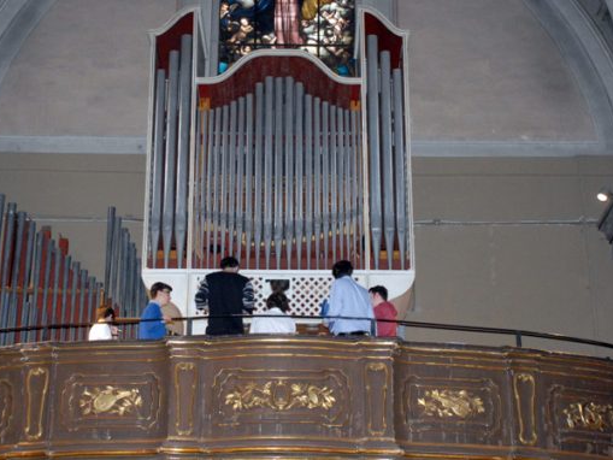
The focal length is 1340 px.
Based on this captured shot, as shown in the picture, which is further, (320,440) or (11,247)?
(11,247)

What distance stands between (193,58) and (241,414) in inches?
205

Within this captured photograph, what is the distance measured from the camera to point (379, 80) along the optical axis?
47.1 feet

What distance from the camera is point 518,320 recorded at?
15709 millimetres

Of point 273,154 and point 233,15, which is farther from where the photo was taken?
point 233,15

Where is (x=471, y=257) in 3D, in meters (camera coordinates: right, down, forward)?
(1.98, 0.33, 16.08)

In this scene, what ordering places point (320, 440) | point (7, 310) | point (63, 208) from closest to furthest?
point (320, 440)
point (7, 310)
point (63, 208)

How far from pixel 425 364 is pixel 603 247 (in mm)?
6054

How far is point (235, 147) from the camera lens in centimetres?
1379

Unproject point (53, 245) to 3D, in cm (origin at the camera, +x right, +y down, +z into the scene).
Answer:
(-268, 16, 1417)

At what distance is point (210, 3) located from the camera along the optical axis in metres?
17.0

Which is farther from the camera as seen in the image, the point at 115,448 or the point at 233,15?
the point at 233,15

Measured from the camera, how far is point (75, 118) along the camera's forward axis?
657 inches

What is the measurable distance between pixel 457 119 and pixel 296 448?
753 cm

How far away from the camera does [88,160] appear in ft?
53.9

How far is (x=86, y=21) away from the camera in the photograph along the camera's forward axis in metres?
17.3

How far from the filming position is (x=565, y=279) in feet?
52.4

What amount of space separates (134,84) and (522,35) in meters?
5.02

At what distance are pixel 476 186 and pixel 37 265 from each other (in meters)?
5.63

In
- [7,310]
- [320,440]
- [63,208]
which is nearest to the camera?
[320,440]

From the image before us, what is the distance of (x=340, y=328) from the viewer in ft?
35.1

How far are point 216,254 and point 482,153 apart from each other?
482 cm

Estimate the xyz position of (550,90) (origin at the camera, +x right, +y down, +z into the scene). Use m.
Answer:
(3.10, -1.76, 17.00)
